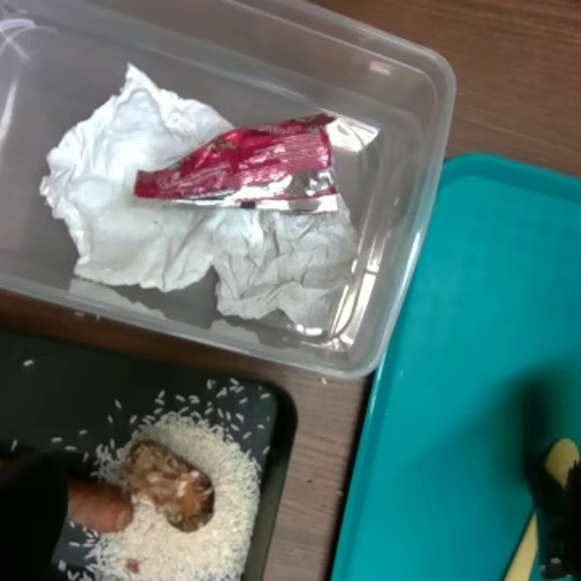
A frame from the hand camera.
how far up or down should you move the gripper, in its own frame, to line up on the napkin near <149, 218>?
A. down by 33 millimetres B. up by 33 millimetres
A. down by 33 millimetres
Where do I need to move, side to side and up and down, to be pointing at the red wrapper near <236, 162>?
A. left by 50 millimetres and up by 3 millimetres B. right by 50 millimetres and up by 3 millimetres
A. left by 50 millimetres and up by 3 millimetres
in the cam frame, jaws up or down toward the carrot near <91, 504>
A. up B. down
B. down
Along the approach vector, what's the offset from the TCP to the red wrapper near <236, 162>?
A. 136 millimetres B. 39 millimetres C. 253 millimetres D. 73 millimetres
C. 253 millimetres
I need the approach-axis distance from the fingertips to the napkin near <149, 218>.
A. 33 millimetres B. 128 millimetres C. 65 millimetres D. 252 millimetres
D. 252 millimetres
